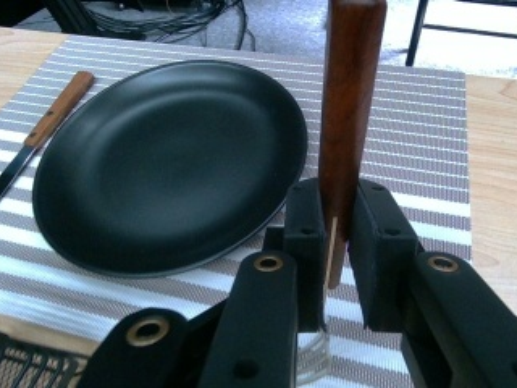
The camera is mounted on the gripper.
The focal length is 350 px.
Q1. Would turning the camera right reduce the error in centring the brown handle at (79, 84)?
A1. no

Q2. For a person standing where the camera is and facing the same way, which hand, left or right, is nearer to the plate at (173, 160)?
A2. left

